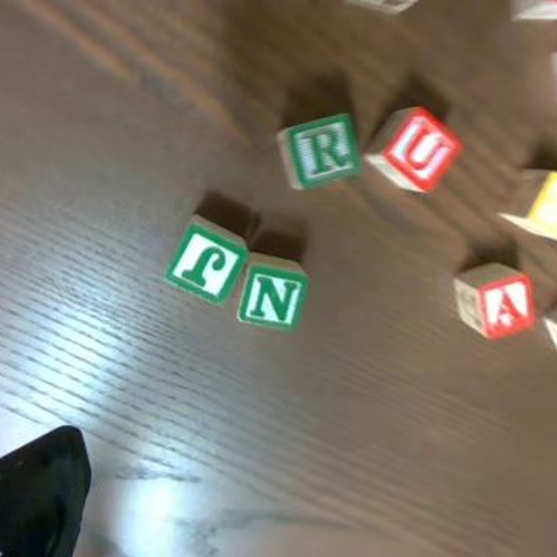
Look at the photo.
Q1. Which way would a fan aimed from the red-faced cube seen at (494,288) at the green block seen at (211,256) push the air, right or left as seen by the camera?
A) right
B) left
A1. B

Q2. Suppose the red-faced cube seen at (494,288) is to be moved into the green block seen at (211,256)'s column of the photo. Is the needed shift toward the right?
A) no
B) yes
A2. A

